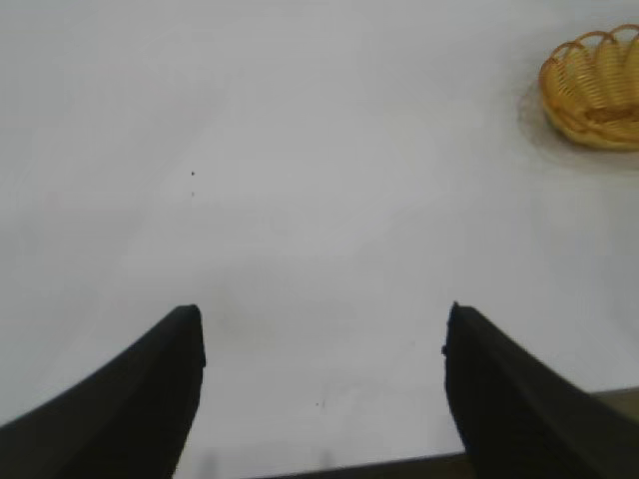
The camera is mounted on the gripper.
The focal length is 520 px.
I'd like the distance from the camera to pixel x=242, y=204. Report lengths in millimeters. 393 mm
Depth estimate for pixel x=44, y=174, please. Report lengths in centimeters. 40.8 cm
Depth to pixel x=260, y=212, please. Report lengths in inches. 15.3 in
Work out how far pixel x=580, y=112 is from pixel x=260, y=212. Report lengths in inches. 10.6 in
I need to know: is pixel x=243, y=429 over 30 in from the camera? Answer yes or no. no
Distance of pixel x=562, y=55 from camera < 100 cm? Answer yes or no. yes
